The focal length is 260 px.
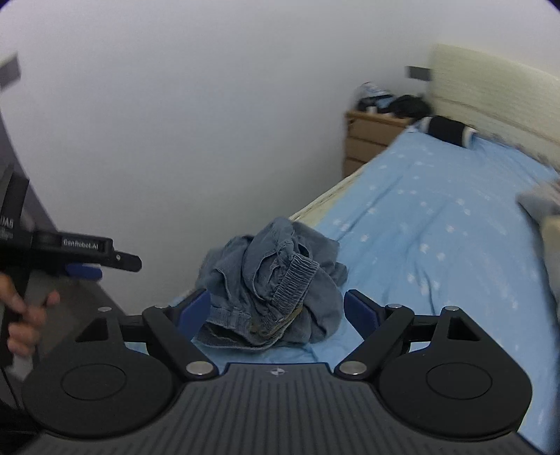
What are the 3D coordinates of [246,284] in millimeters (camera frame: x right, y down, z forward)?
(-63, 109, 496)

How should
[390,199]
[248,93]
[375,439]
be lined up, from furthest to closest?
1. [248,93]
2. [390,199]
3. [375,439]

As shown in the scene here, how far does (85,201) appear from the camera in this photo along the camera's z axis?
2.304 ft

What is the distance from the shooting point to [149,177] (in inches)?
33.15

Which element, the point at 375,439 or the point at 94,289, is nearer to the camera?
the point at 375,439

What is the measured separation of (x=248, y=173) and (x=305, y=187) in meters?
0.400

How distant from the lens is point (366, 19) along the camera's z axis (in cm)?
114.0

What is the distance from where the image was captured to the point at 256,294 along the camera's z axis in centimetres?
47.1

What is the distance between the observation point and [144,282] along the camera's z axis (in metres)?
0.995

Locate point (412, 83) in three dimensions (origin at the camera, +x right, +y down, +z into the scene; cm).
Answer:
(82.4, -89.5, 127.7)

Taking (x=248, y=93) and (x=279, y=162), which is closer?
(x=248, y=93)

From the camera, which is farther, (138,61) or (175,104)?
(175,104)

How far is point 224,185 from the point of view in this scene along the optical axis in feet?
3.552

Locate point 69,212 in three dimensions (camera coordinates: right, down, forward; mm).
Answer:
(-708, -52, 667)

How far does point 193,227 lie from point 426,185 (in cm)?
91.7

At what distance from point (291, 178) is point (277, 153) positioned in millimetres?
179

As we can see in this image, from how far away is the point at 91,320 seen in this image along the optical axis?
69 millimetres

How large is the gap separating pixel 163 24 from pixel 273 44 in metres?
0.484

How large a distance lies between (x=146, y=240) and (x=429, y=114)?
1531mm

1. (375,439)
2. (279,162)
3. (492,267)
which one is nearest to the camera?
(375,439)

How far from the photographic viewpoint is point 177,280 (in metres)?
1.112

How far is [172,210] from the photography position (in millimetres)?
962

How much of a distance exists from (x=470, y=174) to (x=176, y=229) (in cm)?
118.5
